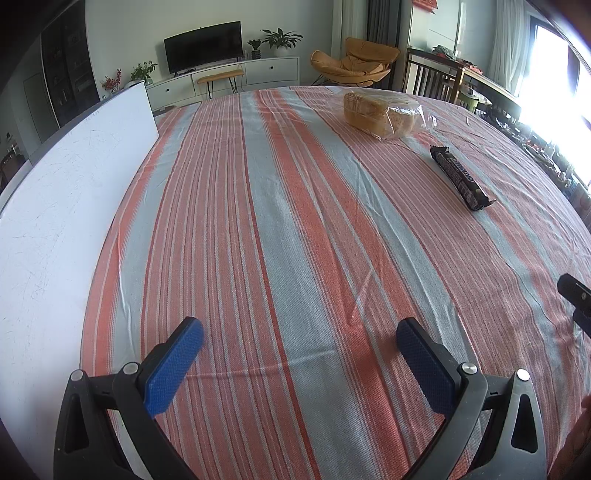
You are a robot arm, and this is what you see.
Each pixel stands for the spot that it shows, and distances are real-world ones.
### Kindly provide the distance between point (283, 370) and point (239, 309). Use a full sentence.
A straight line from point (283, 370) to point (239, 309) would be 0.040m long.

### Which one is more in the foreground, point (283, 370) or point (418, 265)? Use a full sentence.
From the camera's viewpoint, the closer of point (283, 370) and point (418, 265) is point (283, 370).

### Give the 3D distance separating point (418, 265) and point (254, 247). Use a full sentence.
From point (418, 265) to point (254, 247) it is 0.106m.

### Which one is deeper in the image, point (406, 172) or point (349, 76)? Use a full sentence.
Seen from the camera, of point (349, 76) and point (406, 172) the further one is point (349, 76).

